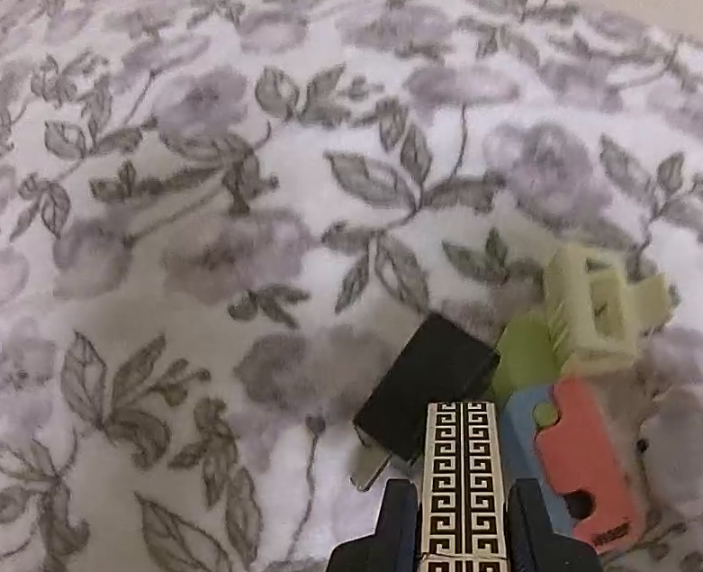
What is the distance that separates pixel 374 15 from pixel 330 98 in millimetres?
93

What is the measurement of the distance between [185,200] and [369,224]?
10.0 centimetres

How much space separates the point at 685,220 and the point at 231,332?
237 mm

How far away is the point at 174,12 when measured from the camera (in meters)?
0.386

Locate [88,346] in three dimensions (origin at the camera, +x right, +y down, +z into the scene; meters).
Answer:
(-0.128, 0.025, 0.244)

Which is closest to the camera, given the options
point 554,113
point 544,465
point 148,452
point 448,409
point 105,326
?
point 448,409

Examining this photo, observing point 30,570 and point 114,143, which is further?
point 114,143

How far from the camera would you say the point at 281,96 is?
31.7 cm

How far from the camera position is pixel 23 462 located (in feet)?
0.712

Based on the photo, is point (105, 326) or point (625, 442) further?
point (105, 326)

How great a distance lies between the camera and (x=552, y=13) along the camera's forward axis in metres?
0.352

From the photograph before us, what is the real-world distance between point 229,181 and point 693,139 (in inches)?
10.74

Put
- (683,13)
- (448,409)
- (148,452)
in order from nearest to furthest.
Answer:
(448,409) < (148,452) < (683,13)

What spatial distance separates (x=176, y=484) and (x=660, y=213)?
26.9 centimetres

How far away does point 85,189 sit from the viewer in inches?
11.62

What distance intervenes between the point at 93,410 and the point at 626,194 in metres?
0.284

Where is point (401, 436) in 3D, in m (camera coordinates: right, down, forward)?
(0.016, 0.050, 0.177)

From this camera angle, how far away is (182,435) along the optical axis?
0.719 feet

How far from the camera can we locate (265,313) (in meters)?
0.245

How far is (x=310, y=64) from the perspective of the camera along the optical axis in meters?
0.331

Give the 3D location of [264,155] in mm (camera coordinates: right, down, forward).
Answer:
(-49, -71, 293)

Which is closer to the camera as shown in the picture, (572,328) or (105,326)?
(572,328)

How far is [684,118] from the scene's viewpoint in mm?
294
